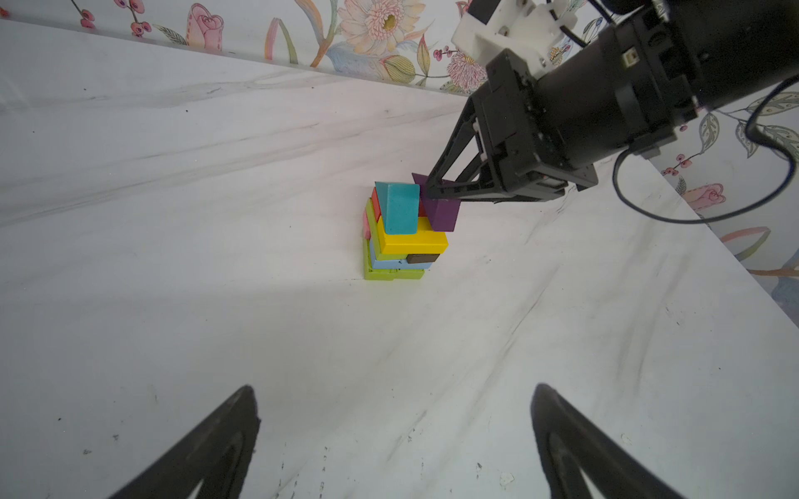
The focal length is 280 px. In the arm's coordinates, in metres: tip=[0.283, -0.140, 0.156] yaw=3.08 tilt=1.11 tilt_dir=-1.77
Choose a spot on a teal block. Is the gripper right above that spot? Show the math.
Teal block: pixel (398, 196)
Going straight down, the gripper lands at: (341, 434)
Error right in the image: about 0.022 m
Error up in the image: about 0.155 m
Image right, in the arm's axes = (cos(yaw), sin(yaw)) = (cos(3.08), sin(3.08)) = (-0.998, 0.062)
Image up, in the arm's axes = (-sin(yaw), cos(yaw)) = (-0.062, -0.998)
Move = error right * image right + error up * image up = 0.022 * (-0.998, 0.062) + 0.155 * (-0.062, -0.998) = (-0.032, -0.153) m
New position = tip + move = (0.283, -0.140) + (-0.032, -0.153) = (0.251, -0.293) m
Distance to move = sqrt((-0.032)^2 + (-0.153)^2) = 0.156 m
Lined up (within 0.02 m)? 0.156 >= 0.02, so no
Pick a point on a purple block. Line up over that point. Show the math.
Purple block: pixel (442, 208)
Going straight down, the gripper lands at: (341, 434)
Error right in the image: about 0.063 m
Error up in the image: about 0.152 m
Image right, in the arm's axes = (cos(yaw), sin(yaw)) = (cos(3.08), sin(3.08)) = (-0.998, 0.062)
Image up, in the arm's axes = (-sin(yaw), cos(yaw)) = (-0.062, -0.998)
Move = error right * image right + error up * image up = 0.063 * (-0.998, 0.062) + 0.152 * (-0.062, -0.998) = (-0.072, -0.148) m
New position = tip + move = (0.283, -0.140) + (-0.072, -0.148) = (0.211, -0.288) m
Distance to move = sqrt((-0.072)^2 + (-0.148)^2) = 0.165 m
Lined up to begin with (within 0.02 m)? 0.165 >= 0.02, so no
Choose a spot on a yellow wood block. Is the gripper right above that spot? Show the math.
Yellow wood block: pixel (428, 241)
Going straight down, the gripper lands at: (341, 434)
Error right in the image: about 0.057 m
Error up in the image: about 0.134 m
Image right, in the arm's axes = (cos(yaw), sin(yaw)) = (cos(3.08), sin(3.08)) = (-0.998, 0.062)
Image up, in the arm's axes = (-sin(yaw), cos(yaw)) = (-0.062, -0.998)
Move = error right * image right + error up * image up = 0.057 * (-0.998, 0.062) + 0.134 * (-0.062, -0.998) = (-0.065, -0.130) m
New position = tip + move = (0.283, -0.140) + (-0.065, -0.130) = (0.218, -0.270) m
Distance to move = sqrt((-0.065)^2 + (-0.130)^2) = 0.145 m
Lined up (within 0.02 m)? 0.145 >= 0.02, so no
